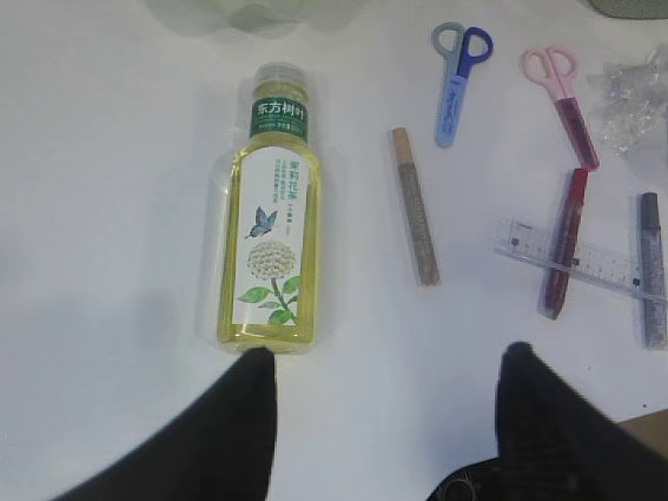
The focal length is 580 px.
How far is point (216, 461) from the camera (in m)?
0.081
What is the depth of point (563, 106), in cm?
50.4
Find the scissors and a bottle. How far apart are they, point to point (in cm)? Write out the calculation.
Scissors: at (460, 61), depth ≈ 49.7 cm
Bottle: at (271, 271), depth ≈ 35.2 cm
Gap in the image plane ≈ 21.7 cm
Depth gap = 49.7 − 35.2 = 14.5 cm
Straight-line distance = √(gap in the image plane² + depth gap²) = √(21.7² + 14.5²) = 26.1 cm
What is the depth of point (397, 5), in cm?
51.3
